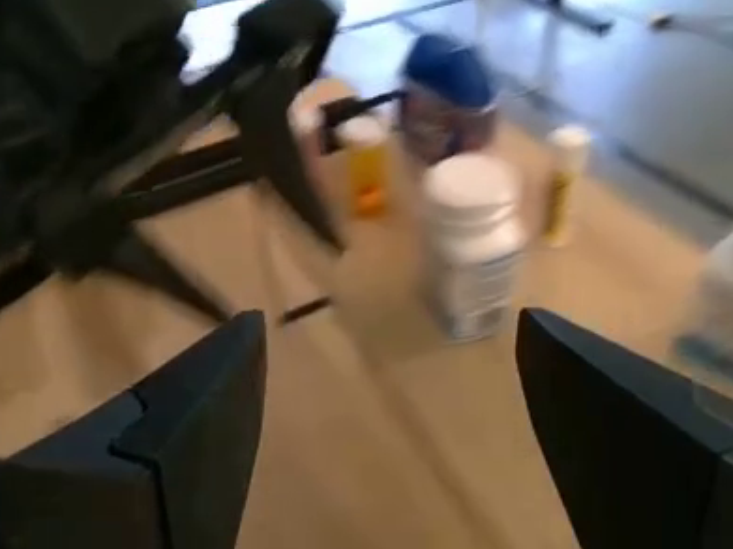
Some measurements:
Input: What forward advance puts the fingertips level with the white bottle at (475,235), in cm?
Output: Still 15.3 cm.
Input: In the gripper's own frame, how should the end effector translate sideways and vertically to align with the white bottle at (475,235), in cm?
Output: It's 4.7 cm to the right and 4.1 cm down.
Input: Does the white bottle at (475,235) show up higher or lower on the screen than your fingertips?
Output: The white bottle at (475,235) is higher in the photo.
